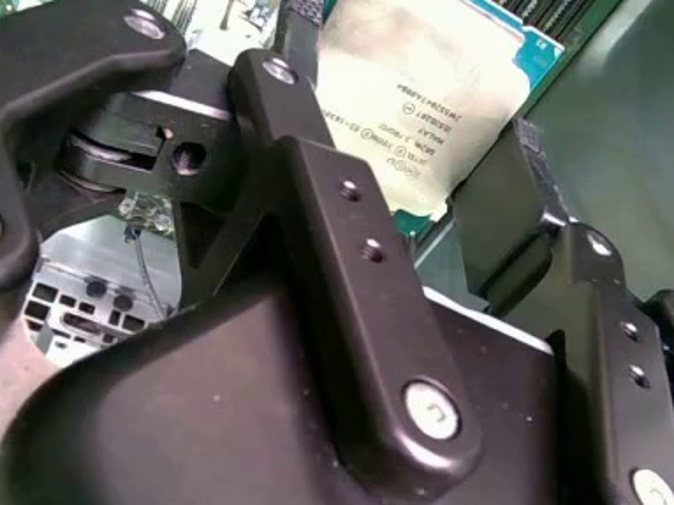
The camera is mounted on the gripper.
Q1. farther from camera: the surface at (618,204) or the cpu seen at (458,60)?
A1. surface at (618,204)

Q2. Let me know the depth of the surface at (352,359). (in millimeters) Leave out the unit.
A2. 63

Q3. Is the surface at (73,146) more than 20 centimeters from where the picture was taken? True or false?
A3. False.

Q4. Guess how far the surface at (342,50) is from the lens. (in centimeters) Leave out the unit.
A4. 12.8

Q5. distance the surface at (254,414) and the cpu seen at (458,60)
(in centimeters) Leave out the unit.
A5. 9.1

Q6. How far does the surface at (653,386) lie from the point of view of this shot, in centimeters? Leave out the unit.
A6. 8.5

